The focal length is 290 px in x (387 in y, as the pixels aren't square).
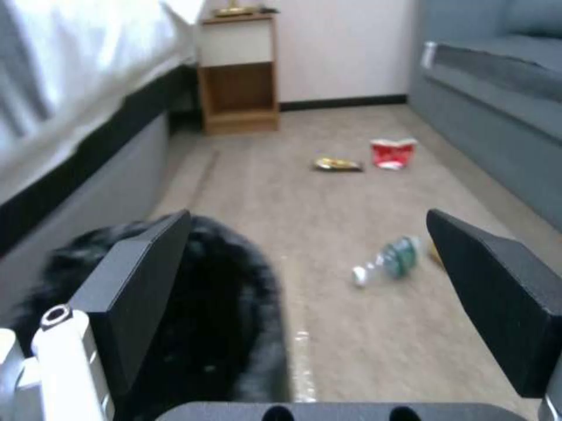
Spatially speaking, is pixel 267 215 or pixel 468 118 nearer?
pixel 267 215

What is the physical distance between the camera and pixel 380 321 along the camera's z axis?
59.1 centimetres

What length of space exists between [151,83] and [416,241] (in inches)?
39.03

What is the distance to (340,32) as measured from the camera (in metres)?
1.70

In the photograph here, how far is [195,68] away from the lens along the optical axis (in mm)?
1635

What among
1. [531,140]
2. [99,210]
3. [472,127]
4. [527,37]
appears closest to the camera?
[99,210]

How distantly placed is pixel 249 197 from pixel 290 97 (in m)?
0.96

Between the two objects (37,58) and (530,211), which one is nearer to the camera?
(37,58)

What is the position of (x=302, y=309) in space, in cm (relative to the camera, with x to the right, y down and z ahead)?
(4.3, 16.1, 63.0)

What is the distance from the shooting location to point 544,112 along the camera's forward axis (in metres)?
0.78

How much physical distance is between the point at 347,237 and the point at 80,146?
70.3 centimetres

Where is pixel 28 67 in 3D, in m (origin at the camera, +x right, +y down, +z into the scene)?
(-0.415, -0.177, 0.465)

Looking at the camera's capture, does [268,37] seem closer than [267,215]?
No

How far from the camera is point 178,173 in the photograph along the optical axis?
48.34 inches

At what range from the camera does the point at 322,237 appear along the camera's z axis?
0.83 metres

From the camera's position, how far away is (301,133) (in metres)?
1.53

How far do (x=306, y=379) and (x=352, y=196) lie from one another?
587mm

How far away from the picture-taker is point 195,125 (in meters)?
1.74

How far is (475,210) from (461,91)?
470mm

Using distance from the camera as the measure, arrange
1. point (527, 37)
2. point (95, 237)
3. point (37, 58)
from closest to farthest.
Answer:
point (95, 237) < point (37, 58) < point (527, 37)

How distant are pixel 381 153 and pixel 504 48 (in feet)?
1.69

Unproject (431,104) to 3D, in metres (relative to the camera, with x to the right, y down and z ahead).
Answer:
(0.749, -0.407, 1.437)

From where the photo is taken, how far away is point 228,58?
1440mm
